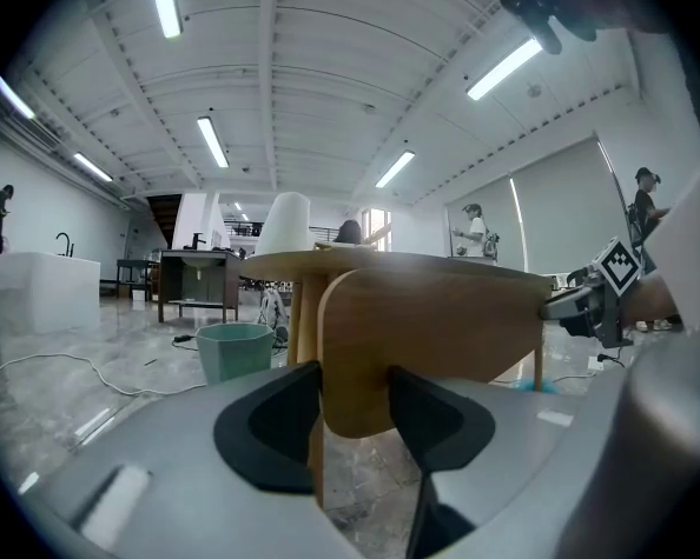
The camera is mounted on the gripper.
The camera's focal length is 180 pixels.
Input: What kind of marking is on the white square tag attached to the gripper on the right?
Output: A black-and-white fiducial marker pattern.
Input: Depth order question: does the spot at 367,170 come after the spot at 189,273 going away from the camera? (Y/N)
Output: Y
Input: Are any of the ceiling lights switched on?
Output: Yes, several are on.
Input: Report the depth value at the spot at 308,132. [meters] Roughly is fine.
Output: roughly 2.4m
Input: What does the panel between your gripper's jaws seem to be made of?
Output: It seems to be made of wood.
Input: which of the spot at 299,154 and the pale green bin at 233,348 does the camera see from farther away
Output: the spot at 299,154
